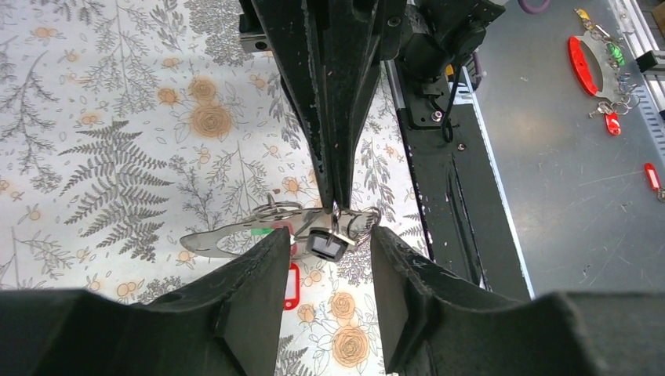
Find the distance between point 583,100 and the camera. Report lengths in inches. Looks like 21.7 in.
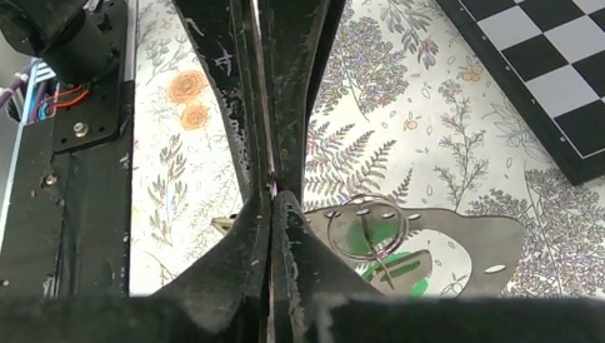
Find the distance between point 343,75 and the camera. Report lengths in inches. Looks like 18.5 in.
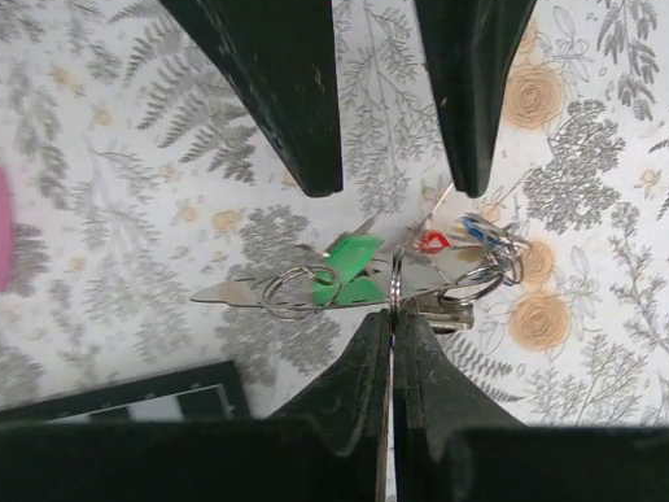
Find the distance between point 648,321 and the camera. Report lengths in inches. Looks like 13.5 in.
